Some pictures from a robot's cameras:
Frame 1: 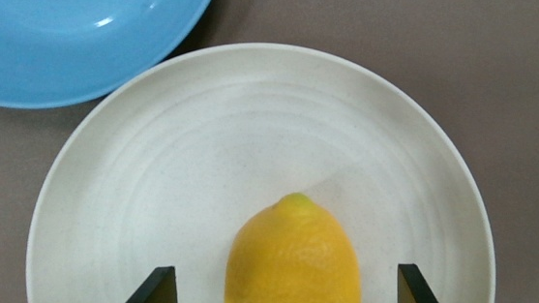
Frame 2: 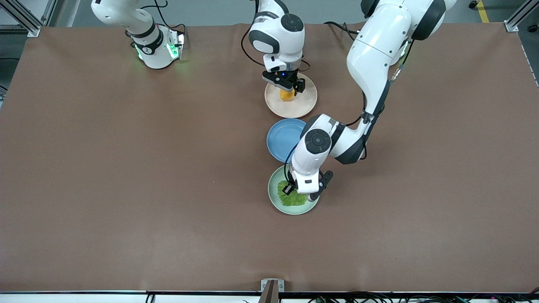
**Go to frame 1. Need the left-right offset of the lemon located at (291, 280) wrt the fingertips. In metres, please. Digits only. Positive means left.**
-0.002

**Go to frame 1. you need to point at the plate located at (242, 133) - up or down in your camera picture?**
up

